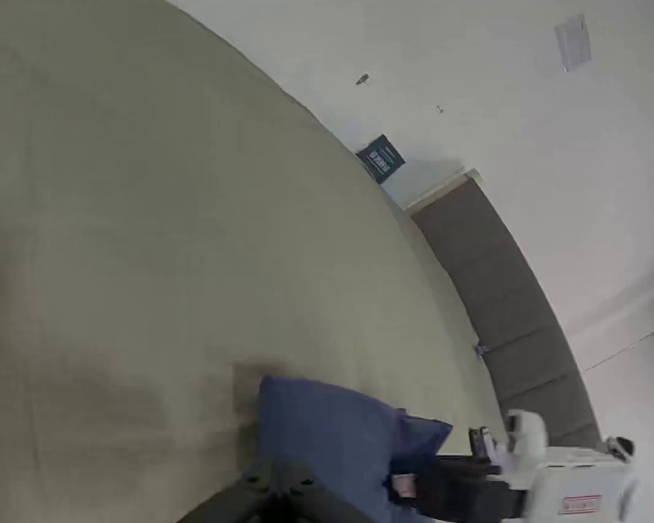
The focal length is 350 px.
Question: Work out how far pixel (374, 142) is from the camera's viewpoint. (in meters)
Answer: Judging by eye, pixel (374, 142) is 1.167 m from the camera.

Question: Estimate the true distance between pixel (558, 231) and pixel (407, 289). (in meters)
Answer: Pixel (558, 231) and pixel (407, 289) sit about 1.839 m from each other.

Question: Would you say pixel (558, 231) or pixel (494, 133) is farther from the camera?
Answer: Comparing pixel (494, 133) and pixel (558, 231), the more distant object is pixel (558, 231).

Question: How far away from the viewer does pixel (414, 268) sit in meters?
Answer: From the lens, pixel (414, 268) is about 0.857 m away.

Question: How far into the scene is pixel (239, 276), counting from the camera in meters?
Answer: Pixel (239, 276) is at a depth of 0.253 m.

Question: Roughly how far is pixel (414, 268) from pixel (367, 71) in the actual scene in meters?
Answer: The 3D distance between pixel (414, 268) and pixel (367, 71) comes to 0.595 m.

